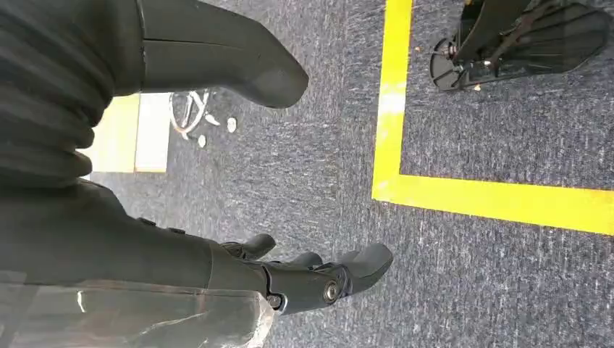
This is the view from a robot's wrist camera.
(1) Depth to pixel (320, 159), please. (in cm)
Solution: 80.1 cm or so.
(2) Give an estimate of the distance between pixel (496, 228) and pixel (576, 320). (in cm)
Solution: Just about 15.9 cm.
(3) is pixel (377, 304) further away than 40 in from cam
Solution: no
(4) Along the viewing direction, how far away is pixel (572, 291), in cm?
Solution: About 45.5 cm from the camera.
